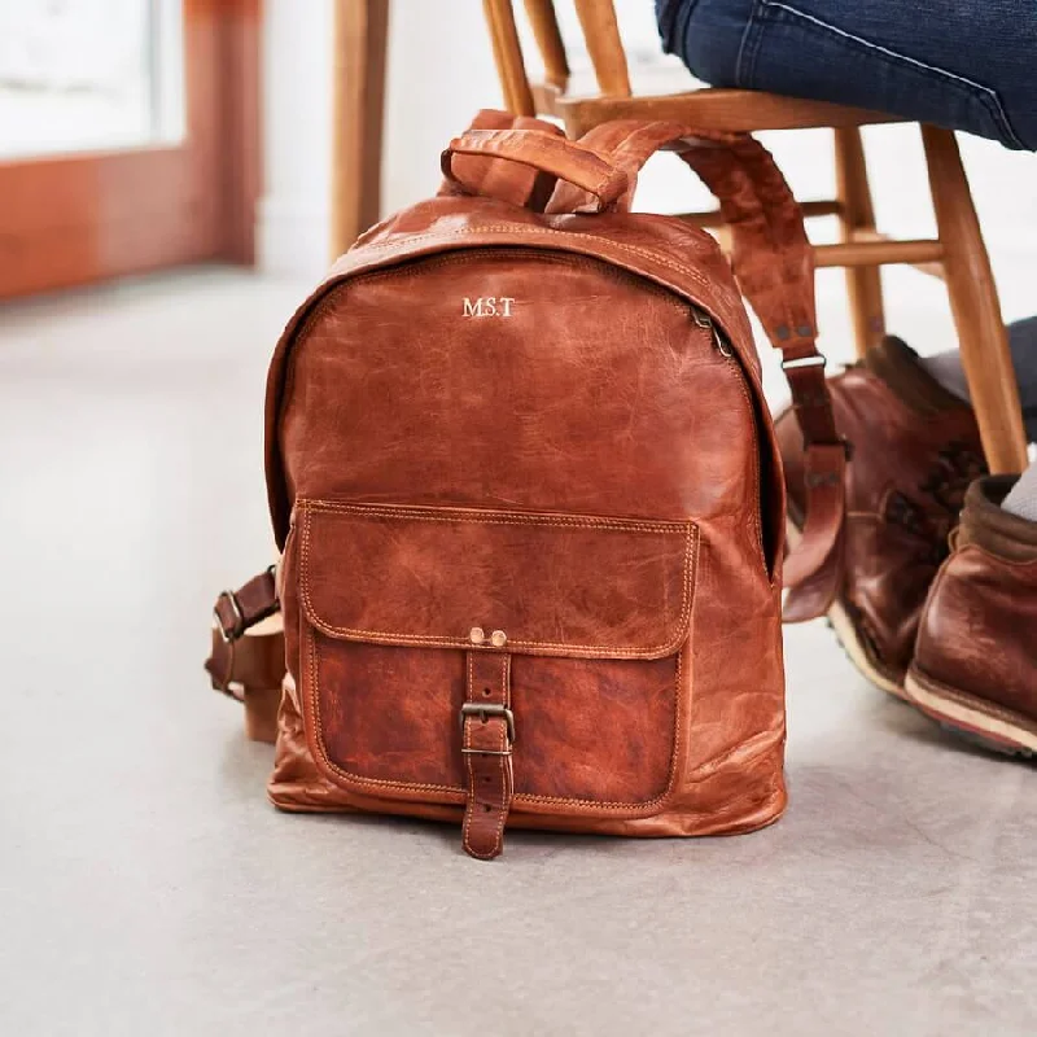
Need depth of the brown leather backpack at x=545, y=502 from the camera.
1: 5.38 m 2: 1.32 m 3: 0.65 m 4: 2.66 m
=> 2
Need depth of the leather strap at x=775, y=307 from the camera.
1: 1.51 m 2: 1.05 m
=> 1
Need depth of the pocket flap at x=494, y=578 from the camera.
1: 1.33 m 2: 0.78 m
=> 1
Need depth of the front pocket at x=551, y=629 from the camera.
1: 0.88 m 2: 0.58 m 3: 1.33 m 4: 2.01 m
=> 3
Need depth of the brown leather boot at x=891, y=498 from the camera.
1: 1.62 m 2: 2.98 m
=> 1
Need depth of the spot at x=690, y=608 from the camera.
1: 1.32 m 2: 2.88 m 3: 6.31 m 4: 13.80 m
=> 1
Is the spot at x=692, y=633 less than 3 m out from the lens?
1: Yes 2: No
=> 1
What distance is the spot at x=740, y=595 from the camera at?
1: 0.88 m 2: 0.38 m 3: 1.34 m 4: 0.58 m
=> 3
